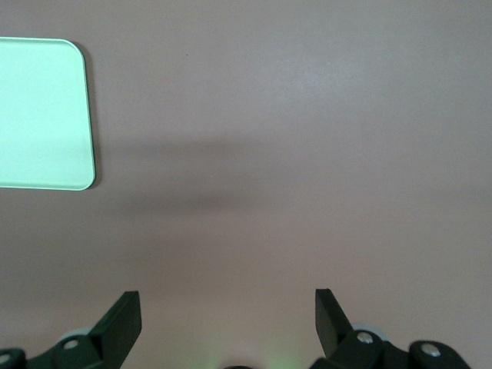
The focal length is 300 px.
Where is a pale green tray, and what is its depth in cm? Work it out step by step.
Pixel: (47, 154)
Edge pixels: (47, 39), (47, 188)
Size in the image = 188 − 39 = 149 px
True size ≈ 27.3 cm
Distance from the camera = focal length × true size ÷ size in the image = 300 × 27.3 ÷ 149 = 55.0 cm
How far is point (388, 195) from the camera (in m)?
0.556
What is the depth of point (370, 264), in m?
0.596
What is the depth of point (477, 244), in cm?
57.4
